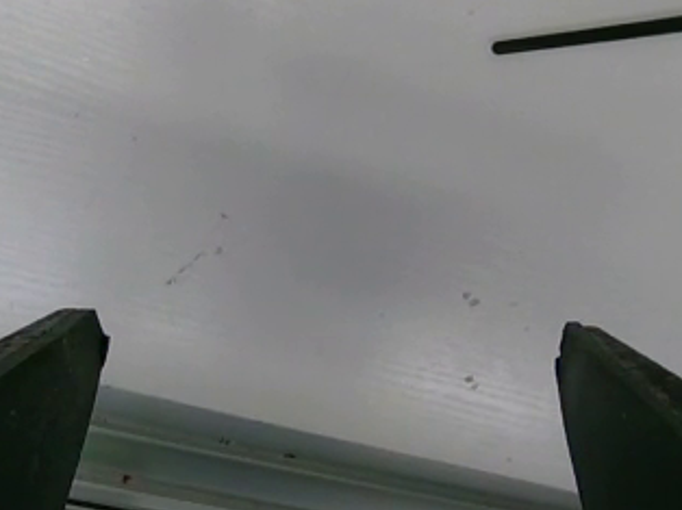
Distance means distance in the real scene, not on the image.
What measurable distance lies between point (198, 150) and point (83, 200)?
5.1cm

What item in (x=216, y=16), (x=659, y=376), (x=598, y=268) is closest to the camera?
(x=659, y=376)

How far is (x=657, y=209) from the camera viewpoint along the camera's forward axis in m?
0.391

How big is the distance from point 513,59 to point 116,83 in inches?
6.48

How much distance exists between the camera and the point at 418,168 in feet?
1.209

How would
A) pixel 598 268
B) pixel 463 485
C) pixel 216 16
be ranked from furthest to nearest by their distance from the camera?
pixel 463 485 > pixel 598 268 > pixel 216 16

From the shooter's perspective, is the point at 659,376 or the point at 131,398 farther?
the point at 131,398

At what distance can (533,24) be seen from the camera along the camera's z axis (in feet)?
1.170

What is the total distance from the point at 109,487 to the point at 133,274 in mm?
109

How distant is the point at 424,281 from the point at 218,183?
0.102 m

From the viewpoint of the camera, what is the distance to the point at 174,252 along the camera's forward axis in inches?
14.34

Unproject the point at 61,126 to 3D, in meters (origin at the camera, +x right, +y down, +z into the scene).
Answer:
(-0.112, -0.051, 0.342)

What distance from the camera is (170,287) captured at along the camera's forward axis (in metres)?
0.369

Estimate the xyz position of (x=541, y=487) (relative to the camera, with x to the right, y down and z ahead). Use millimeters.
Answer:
(101, 117, 429)

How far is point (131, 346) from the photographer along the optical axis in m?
0.374

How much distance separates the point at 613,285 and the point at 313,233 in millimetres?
145

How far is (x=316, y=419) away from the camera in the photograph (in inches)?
15.69

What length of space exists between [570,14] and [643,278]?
0.130 m

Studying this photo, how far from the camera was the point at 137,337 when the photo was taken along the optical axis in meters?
0.373

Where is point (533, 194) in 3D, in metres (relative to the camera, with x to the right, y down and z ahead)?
(0.086, -0.027, 0.380)

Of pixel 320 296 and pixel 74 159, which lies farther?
pixel 320 296

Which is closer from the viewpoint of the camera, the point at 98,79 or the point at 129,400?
the point at 98,79

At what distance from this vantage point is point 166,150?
1.151ft
